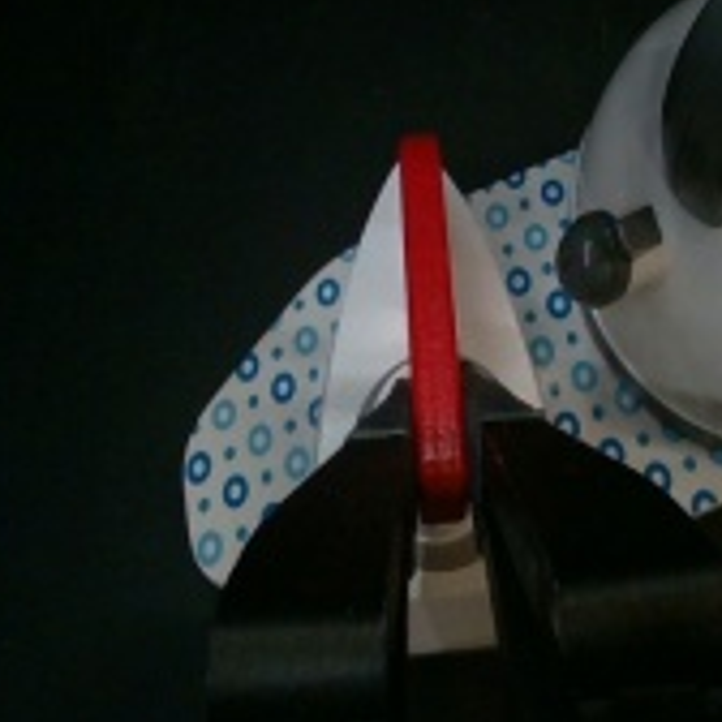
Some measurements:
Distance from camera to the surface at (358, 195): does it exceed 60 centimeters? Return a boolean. False
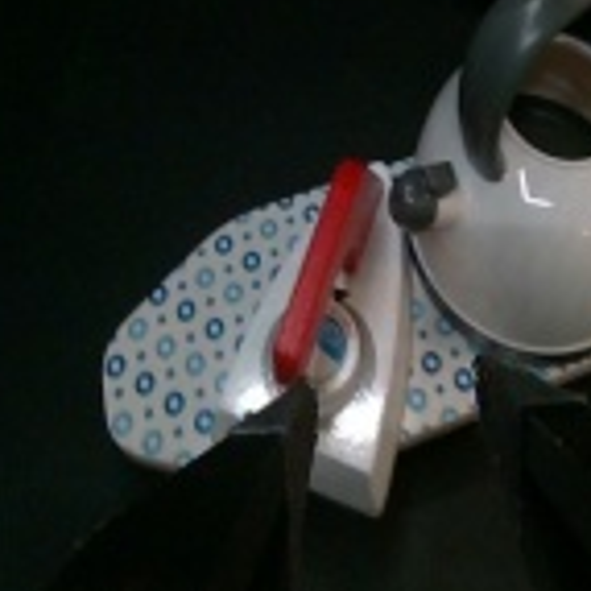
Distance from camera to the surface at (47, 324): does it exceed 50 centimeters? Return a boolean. False
